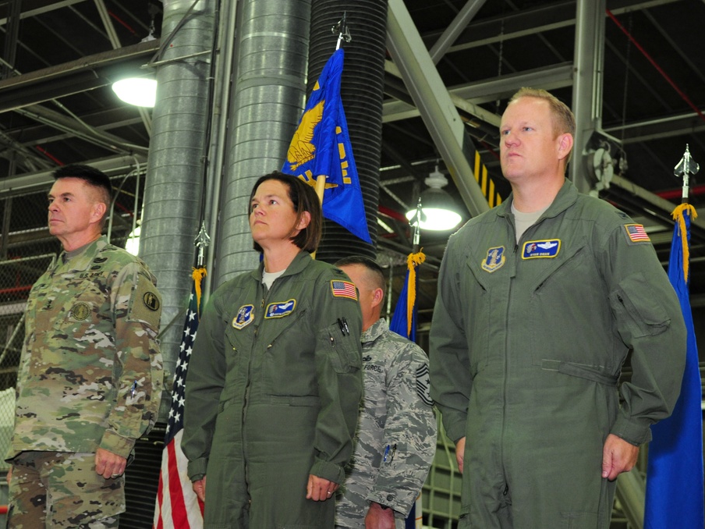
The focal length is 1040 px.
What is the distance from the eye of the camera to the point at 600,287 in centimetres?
286

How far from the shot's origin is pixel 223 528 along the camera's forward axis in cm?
320

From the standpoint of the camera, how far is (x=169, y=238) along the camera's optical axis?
6895 mm

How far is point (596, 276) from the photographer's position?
9.38 feet

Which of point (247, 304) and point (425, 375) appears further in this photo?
point (425, 375)

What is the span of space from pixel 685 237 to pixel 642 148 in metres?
8.07

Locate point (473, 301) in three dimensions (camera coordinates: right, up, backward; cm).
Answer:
(35, -11, -300)

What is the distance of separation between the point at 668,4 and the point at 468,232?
7701 mm

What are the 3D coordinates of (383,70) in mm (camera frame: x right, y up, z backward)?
(174, 1096, -5874)

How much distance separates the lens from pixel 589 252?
287 centimetres

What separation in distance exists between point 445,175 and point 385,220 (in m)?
1.33

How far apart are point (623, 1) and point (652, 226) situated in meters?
5.10

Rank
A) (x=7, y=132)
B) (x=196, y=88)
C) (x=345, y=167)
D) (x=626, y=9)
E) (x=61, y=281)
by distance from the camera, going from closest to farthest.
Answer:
1. (x=61, y=281)
2. (x=345, y=167)
3. (x=196, y=88)
4. (x=626, y=9)
5. (x=7, y=132)

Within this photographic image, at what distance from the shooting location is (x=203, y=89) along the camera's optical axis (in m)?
7.09

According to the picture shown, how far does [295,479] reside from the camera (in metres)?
3.19

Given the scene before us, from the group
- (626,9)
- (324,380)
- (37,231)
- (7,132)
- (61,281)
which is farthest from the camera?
(37,231)

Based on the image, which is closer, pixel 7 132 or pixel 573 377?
pixel 573 377

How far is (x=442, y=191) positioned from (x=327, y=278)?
30.7ft

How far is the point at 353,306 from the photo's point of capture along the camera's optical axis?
3.47 m

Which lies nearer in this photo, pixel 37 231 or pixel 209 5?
pixel 209 5

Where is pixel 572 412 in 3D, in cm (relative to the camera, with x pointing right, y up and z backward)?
(57, -38, -269)

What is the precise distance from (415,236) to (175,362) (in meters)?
1.75

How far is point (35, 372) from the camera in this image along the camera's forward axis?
145 inches
